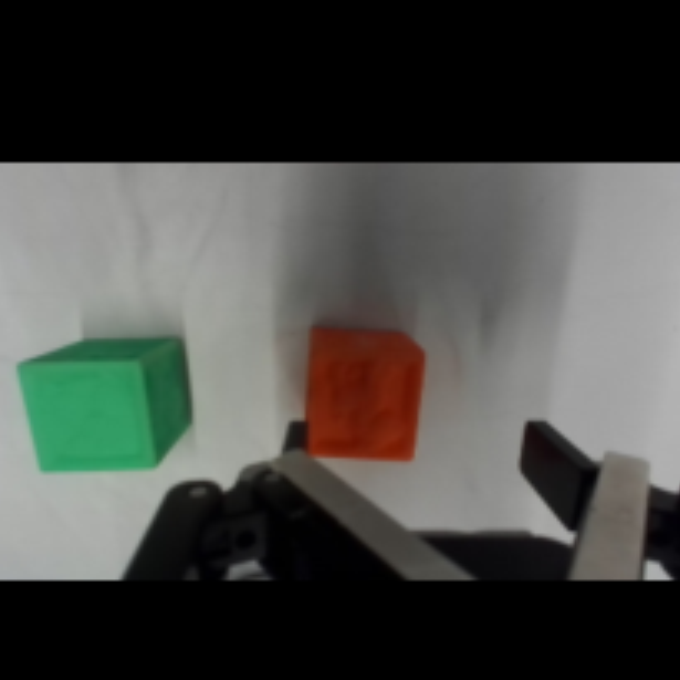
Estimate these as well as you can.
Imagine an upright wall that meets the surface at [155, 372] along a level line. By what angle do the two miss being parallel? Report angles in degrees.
Roughly 3°
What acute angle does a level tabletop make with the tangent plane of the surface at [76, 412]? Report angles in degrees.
Roughly 2°
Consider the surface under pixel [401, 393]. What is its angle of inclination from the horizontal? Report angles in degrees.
Roughly 5°
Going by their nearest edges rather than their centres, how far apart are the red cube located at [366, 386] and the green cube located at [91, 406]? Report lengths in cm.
Roughly 7.0 cm
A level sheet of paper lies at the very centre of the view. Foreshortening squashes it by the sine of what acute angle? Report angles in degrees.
Roughly 80°
